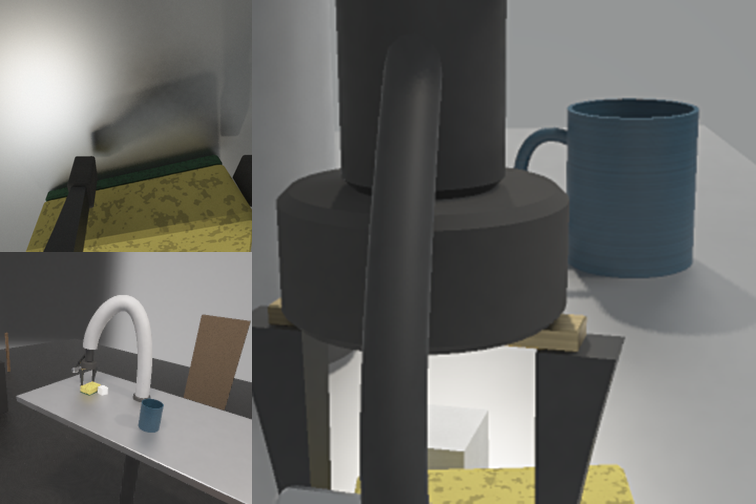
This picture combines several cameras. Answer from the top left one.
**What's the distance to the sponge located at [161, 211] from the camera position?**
Around 3 inches.

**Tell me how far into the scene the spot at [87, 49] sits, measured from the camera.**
Around 3 inches.

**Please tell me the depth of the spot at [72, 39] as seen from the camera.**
Around 3 inches.

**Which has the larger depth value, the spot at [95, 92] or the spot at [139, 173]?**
The spot at [139, 173].

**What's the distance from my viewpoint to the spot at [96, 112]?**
Around 3 inches.

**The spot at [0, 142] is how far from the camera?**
Around 4 inches.

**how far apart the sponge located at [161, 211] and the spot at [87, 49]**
Around 3 inches.

